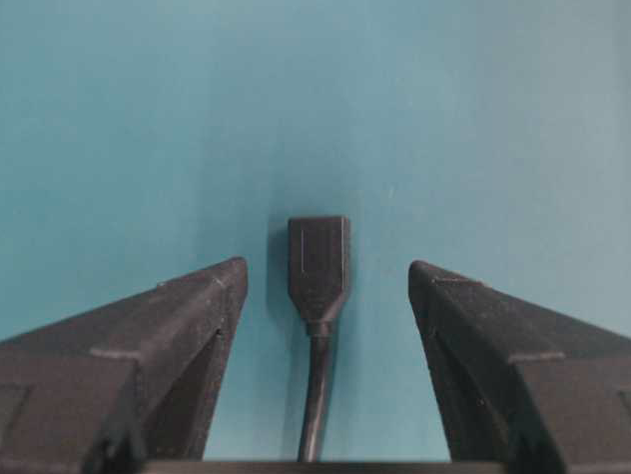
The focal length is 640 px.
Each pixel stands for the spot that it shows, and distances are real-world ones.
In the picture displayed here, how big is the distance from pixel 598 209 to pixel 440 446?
79 millimetres

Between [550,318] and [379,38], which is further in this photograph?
[379,38]

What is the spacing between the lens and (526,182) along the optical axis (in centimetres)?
18.1

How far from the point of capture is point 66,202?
181 mm

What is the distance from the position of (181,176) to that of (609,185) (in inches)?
4.79

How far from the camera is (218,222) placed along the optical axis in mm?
180

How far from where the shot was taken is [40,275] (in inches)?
7.04

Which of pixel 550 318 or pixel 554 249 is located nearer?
pixel 550 318

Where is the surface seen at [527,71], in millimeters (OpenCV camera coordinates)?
(62, -48, 185)

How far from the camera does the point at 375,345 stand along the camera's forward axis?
176 millimetres

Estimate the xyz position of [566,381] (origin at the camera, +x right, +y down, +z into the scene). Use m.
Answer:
(0.029, 0.017, 0.074)

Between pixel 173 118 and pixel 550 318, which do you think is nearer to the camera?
pixel 550 318

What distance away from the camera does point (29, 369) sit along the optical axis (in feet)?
0.244

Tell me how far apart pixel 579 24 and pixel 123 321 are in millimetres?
159

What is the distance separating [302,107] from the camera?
184 mm

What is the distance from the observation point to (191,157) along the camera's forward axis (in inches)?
7.17

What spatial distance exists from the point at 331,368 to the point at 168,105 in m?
0.088
